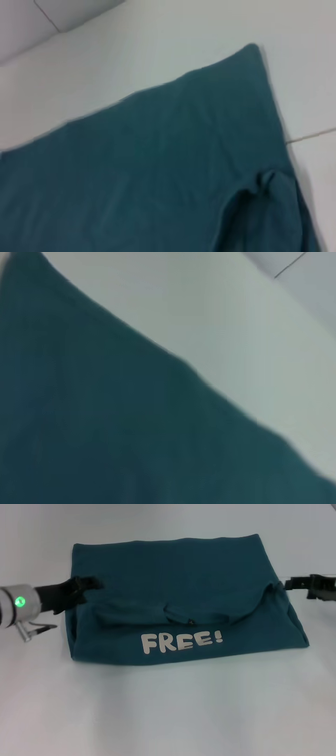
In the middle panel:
- the table at [242, 316] depth estimate: 70.7 cm
- measured depth of the shirt at [149, 494]: 37.3 cm
- the table at [242, 316]–the shirt at [149, 494] distance: 38.3 cm
- estimated 3D distance, the surface at [267, 301] to the surface at [294, 490]: 35.7 cm
- the surface at [264, 373] depth value: 65.5 cm
- more distant of the surface at [89, 322] / the surface at [267, 301]: the surface at [267, 301]
- the surface at [73, 412] z distance from camera: 36.3 cm
- depth at the surface at [192, 361]: 53.3 cm
